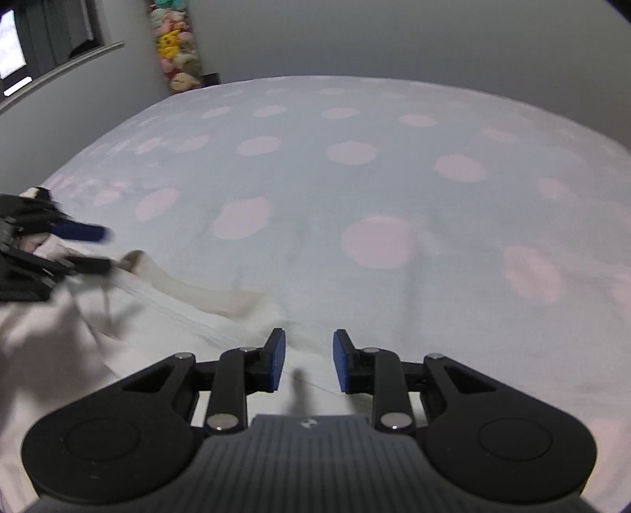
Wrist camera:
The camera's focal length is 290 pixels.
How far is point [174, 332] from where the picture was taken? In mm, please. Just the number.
233
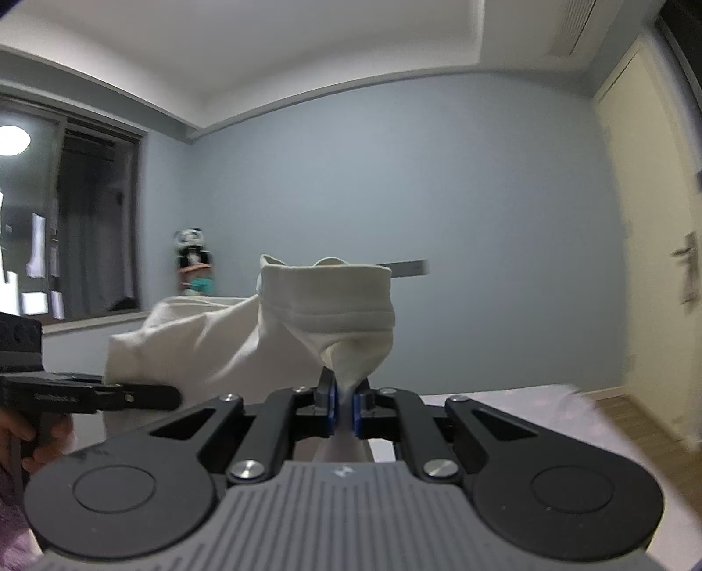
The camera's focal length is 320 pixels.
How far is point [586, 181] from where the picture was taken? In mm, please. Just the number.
1735
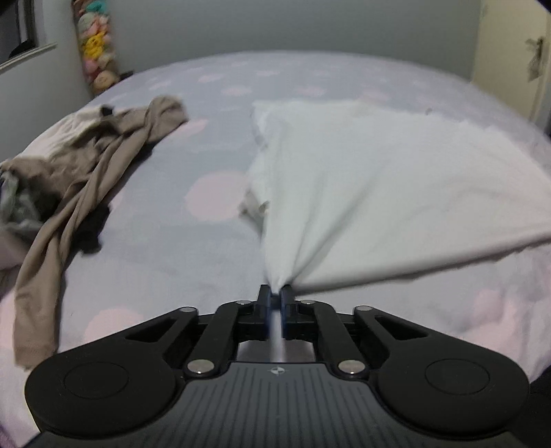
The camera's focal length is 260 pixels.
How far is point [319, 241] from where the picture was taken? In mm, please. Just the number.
175
